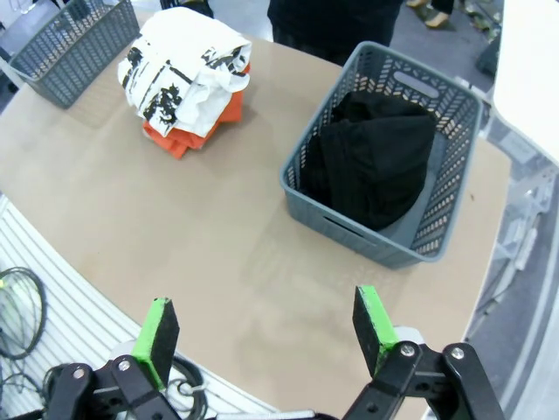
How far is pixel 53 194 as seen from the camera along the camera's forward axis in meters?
0.52

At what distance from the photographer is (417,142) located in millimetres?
370

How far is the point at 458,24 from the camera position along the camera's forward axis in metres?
1.86

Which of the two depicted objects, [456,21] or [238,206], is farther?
[456,21]

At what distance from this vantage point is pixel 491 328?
124.3 centimetres

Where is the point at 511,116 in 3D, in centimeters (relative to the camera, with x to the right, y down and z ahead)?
(52.6, -23.0, 55.9)

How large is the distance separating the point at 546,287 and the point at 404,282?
1.54 meters

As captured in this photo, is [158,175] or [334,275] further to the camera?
[158,175]

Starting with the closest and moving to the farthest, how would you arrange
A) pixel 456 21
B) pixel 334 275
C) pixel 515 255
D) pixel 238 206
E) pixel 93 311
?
pixel 334 275 < pixel 238 206 < pixel 93 311 < pixel 515 255 < pixel 456 21

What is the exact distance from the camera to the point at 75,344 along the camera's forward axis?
0.57m

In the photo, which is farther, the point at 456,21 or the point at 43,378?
the point at 456,21

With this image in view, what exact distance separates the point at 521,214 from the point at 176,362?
5.478 feet

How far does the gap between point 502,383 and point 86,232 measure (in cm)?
178.9

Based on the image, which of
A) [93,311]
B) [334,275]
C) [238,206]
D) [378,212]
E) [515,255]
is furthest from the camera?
[515,255]

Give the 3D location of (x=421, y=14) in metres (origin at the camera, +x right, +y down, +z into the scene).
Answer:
(1.054, -1.515, 1.857)

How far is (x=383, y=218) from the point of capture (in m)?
0.42

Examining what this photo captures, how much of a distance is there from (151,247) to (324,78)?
17.54 inches

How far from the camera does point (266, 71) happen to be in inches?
23.18

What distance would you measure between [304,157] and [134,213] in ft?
0.99

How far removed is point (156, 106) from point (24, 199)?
383mm

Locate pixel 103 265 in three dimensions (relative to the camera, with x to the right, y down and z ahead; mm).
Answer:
(-297, 80, 476)

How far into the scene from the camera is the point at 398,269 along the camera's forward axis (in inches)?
17.72

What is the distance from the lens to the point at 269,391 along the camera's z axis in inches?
16.29
